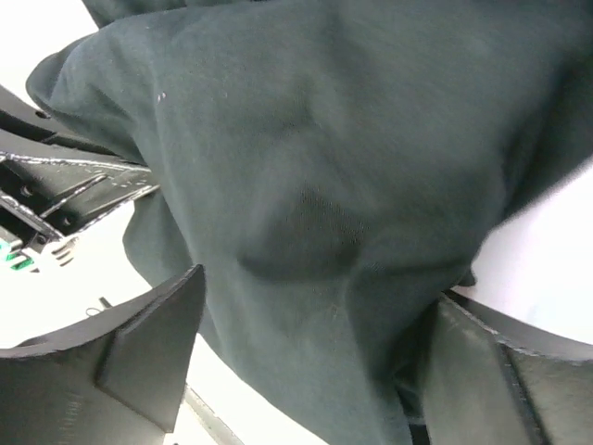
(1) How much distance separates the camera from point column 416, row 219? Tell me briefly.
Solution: Point column 416, row 219 has a depth from the camera of 9.5 cm.
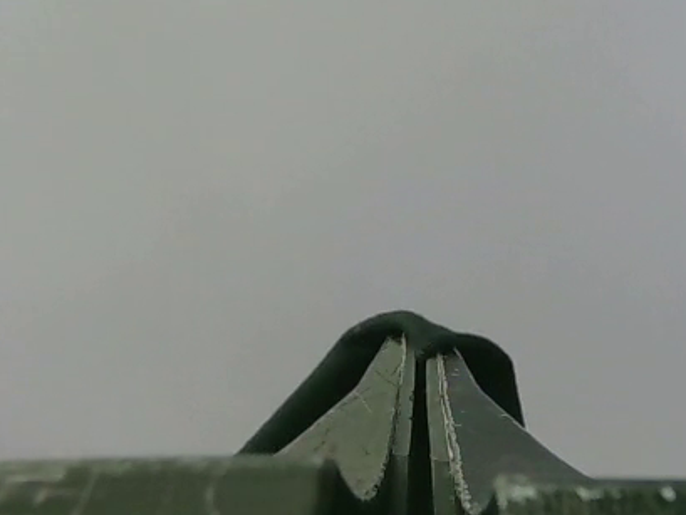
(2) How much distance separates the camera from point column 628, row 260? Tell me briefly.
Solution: Point column 628, row 260 has a depth from the camera of 60.3 cm.
